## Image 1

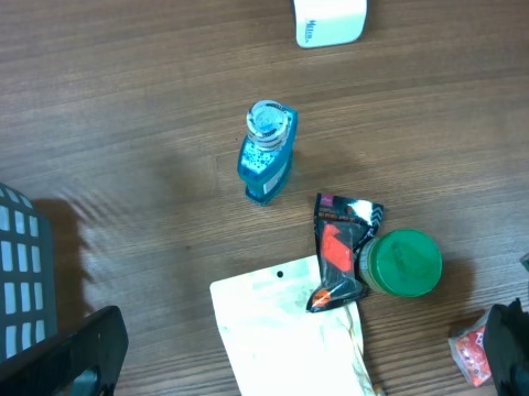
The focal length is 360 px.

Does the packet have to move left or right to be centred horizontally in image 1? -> Left
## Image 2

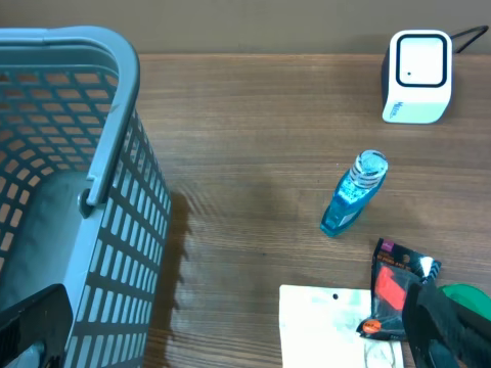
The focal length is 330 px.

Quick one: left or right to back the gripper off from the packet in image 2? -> Left
